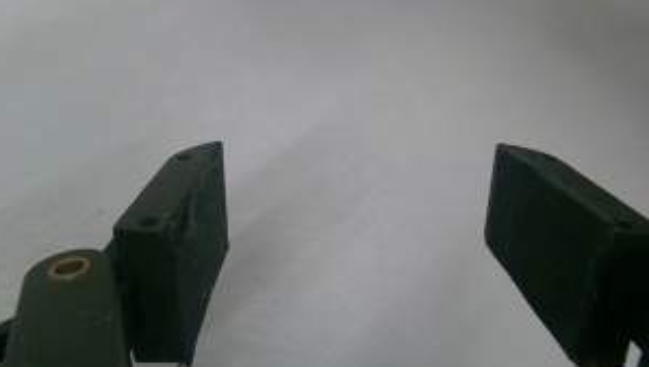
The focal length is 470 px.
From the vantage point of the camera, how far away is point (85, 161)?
5.29 inches

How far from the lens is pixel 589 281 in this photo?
0.075 meters

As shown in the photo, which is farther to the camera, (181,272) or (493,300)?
(493,300)

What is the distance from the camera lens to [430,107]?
18.3cm

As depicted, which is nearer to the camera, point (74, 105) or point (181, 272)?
point (181, 272)

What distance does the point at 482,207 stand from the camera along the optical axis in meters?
0.172

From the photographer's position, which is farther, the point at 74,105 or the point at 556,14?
the point at 556,14

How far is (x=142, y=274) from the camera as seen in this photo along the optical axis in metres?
0.070

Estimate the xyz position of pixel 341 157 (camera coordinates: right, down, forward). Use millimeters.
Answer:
(6, -9, 162)

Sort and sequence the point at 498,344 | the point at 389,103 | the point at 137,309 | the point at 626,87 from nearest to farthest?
the point at 137,309
the point at 498,344
the point at 389,103
the point at 626,87

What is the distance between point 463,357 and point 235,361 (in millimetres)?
70

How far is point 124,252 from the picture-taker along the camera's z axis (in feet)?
0.227

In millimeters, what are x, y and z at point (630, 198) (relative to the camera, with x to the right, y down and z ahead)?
(127, 6, 198)

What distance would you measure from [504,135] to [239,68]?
4.21 inches

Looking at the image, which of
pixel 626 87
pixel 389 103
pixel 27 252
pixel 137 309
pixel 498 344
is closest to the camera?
pixel 137 309

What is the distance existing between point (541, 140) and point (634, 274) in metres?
0.133

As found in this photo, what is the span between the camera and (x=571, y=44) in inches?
8.89

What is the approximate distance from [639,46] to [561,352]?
172 millimetres

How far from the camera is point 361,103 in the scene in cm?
17.3

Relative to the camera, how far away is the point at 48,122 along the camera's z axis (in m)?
0.135

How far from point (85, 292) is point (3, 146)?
9.2cm

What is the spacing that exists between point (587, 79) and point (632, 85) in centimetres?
2.8

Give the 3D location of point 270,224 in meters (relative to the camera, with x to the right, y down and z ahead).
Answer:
(-0.017, 0.013, 0.145)
